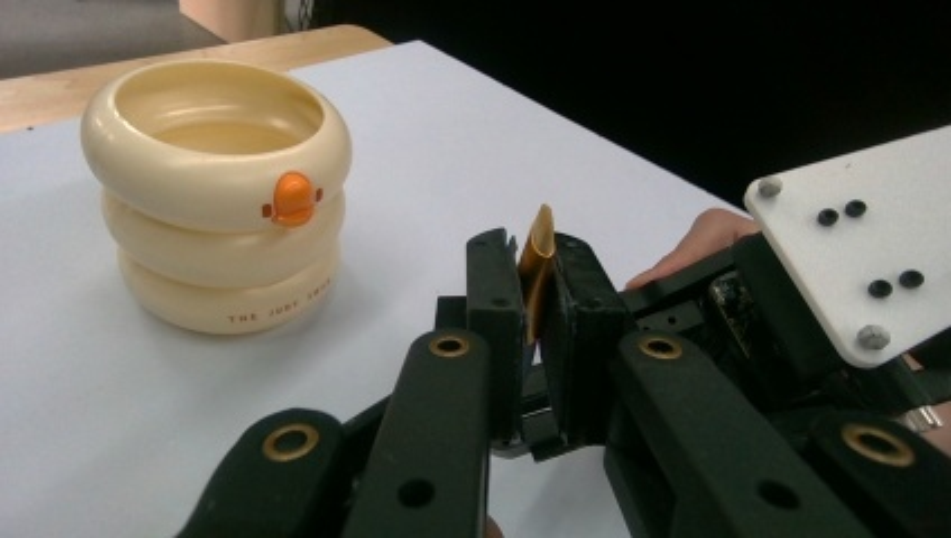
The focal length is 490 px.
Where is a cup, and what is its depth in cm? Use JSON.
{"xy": [211, 191], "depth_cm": 17.5}
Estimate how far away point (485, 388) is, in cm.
6.7
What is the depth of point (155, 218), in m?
0.186
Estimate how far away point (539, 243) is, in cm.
9.8
